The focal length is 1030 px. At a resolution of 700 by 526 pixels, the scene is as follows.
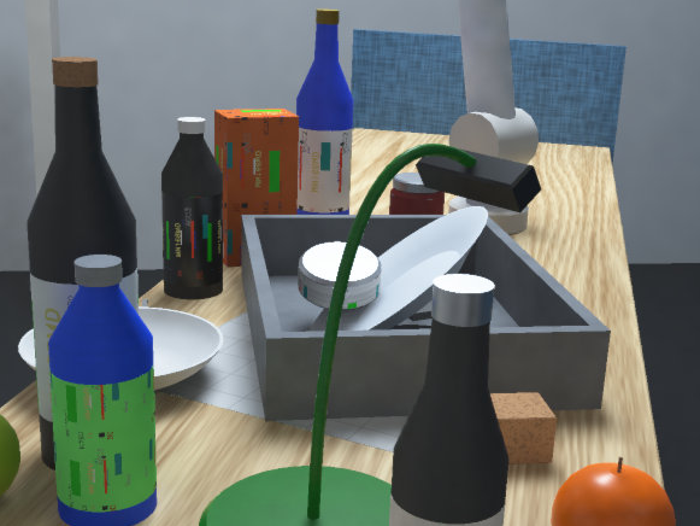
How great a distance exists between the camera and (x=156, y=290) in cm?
118.6

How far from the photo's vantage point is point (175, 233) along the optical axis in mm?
1139

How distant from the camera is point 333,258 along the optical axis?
1061 millimetres

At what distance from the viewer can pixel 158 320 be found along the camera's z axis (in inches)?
40.22

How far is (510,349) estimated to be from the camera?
2.909 feet

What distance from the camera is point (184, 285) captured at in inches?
45.42

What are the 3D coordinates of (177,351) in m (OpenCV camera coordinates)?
(-0.164, 0.084, 0.991)

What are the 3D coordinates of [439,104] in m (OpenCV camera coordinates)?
(0.191, -0.339, 2.215)

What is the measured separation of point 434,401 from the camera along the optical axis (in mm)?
509

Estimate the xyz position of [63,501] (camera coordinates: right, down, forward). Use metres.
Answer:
(-0.195, 0.162, 0.709)

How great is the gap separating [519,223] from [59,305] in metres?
0.86

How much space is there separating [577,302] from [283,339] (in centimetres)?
29.3

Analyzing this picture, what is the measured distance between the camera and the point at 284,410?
0.87m

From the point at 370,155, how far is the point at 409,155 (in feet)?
4.35

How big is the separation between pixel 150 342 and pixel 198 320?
0.31m

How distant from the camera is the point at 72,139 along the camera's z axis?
2.376 feet

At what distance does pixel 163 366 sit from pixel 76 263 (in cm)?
30.6
